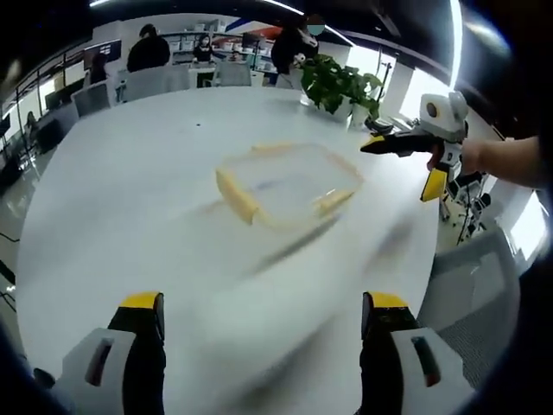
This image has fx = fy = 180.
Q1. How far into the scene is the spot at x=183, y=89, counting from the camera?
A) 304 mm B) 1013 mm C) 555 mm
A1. B) 1013 mm

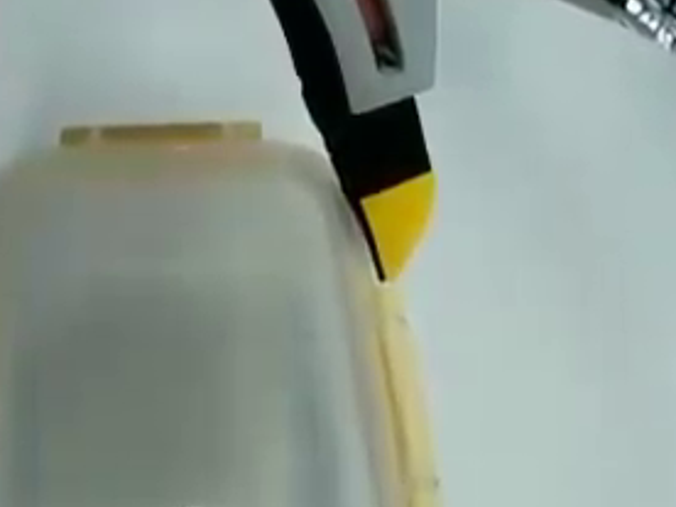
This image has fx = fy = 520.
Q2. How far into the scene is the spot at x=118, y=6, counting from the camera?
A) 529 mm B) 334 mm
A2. B) 334 mm

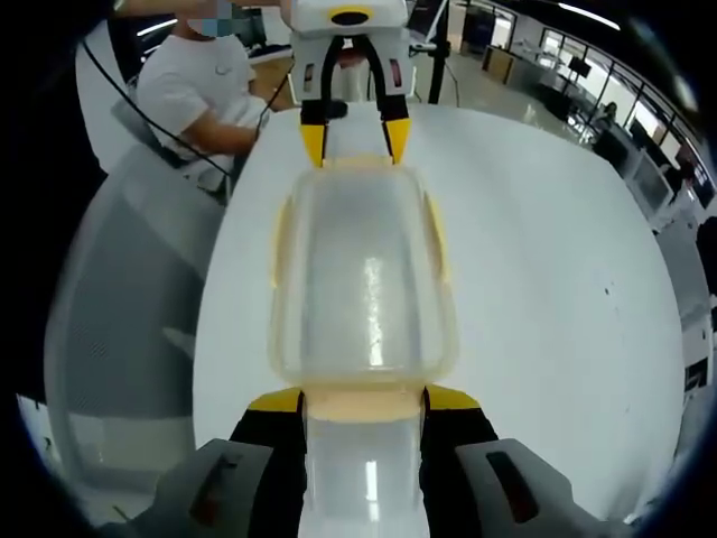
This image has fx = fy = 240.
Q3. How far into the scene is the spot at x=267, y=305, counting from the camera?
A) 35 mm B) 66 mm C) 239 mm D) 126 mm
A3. C) 239 mm

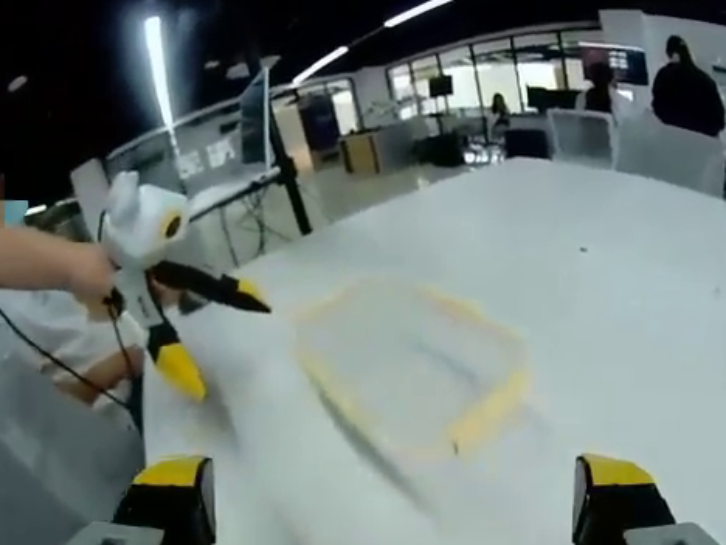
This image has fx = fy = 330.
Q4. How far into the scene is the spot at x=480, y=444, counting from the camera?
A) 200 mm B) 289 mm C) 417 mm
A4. A) 200 mm

